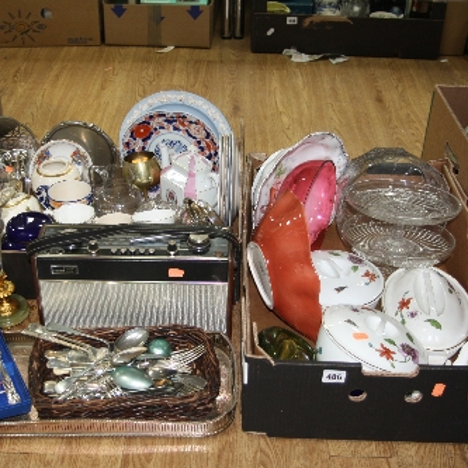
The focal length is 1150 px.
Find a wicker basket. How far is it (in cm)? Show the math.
Position in the image: (132, 401)
Edges: (30, 391), (219, 377)
Size in the image = sqrt((219 - 30)^2 + (391 - 377)^2) = 190 px
Actual size ≈ 26.2 cm
Distance from the camera = focal length * actual size / size in the image = 1150 * 26.2 / 190 = 158.6 cm
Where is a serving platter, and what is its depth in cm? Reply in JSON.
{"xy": [107, 426], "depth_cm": 159.8}
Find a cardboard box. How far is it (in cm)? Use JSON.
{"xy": [388, 394], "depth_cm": 155.2}
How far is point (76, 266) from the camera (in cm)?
166.6
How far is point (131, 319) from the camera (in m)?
1.73
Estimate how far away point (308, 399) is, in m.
1.57
